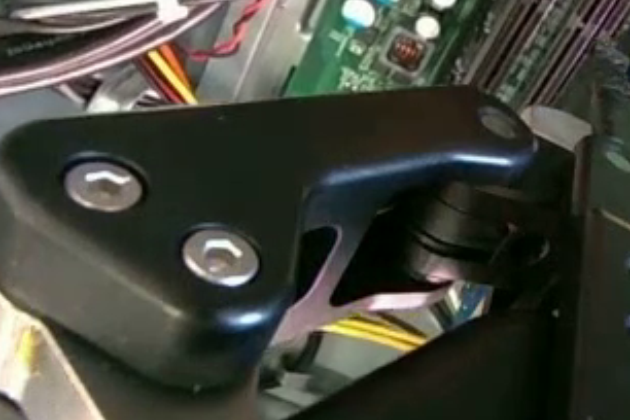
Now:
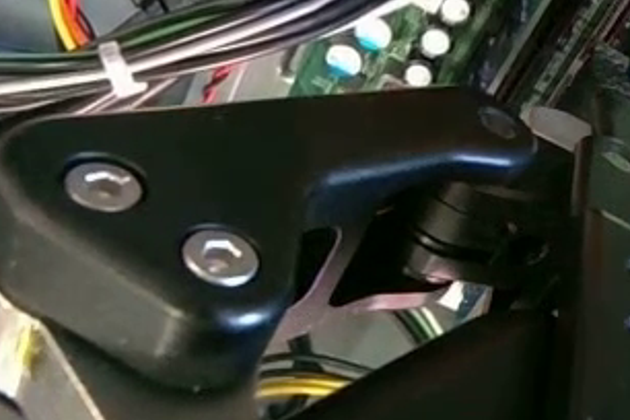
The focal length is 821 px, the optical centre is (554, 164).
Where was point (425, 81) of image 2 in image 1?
[433, 32]
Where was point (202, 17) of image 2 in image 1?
out of view
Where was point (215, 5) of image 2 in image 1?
out of view
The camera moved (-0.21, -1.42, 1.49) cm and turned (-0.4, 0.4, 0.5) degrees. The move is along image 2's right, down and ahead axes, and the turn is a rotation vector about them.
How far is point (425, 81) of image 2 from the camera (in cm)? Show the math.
In image 1: (433, 32)
Lens distortion: small
Corrected for the turn = (433, 32) rotated by (0.4, -0.4, -0.5) degrees = (426, 27)
Disparity in y = 27 − 81 = -54 px
Pixels from centre = 27 − 164 = -137 px
Depth = (focal length × move down − pixels from centre × move ahead) / disparity = (821 × (-1.42) − (-137) × 1.49) / (-54) = (-1165.82 − (-204.13)) / (-54) = -961.69 / (-54) = 17.8 cm
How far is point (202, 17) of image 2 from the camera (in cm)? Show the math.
In image 1: out of view, so can't triangulate
Depth by eye ≈ 11.6 cm
